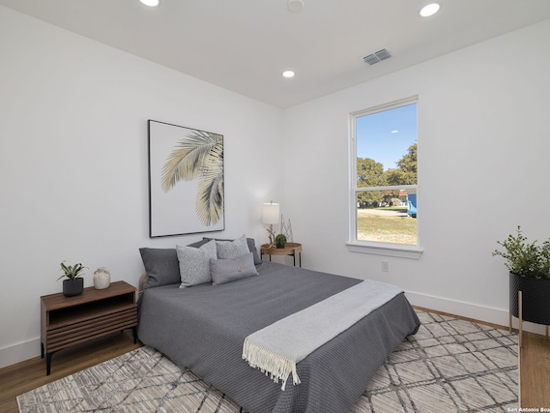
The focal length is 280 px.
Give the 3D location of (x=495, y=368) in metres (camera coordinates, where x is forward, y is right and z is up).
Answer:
(2.04, 1.64, -1.21)

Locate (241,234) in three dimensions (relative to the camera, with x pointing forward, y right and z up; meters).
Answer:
(4.05, -0.49, -0.41)

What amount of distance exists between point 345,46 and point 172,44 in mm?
1736

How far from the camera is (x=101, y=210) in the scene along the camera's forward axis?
2741 millimetres

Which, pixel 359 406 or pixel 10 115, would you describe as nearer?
pixel 359 406

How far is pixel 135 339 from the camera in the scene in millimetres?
2595

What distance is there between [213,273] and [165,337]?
731mm

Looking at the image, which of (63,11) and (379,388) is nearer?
(379,388)

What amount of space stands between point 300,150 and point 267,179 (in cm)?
71

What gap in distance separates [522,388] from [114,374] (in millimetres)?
2883

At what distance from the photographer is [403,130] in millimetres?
3496

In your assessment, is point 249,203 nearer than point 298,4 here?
No

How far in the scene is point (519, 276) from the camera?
7.72 ft

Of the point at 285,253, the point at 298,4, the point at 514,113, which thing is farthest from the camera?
the point at 285,253

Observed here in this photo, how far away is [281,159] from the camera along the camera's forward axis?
185 inches

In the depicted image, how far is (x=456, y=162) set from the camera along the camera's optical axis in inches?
118

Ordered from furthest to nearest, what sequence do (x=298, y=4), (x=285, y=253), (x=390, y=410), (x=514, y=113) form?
(x=285, y=253)
(x=514, y=113)
(x=298, y=4)
(x=390, y=410)

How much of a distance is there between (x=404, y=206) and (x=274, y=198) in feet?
6.47

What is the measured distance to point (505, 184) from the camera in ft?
8.86

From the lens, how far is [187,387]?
1.96 meters

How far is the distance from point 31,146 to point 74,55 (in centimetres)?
93

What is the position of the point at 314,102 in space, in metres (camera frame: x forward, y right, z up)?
(4.29, 0.61, 1.61)

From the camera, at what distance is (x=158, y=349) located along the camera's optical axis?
7.85ft
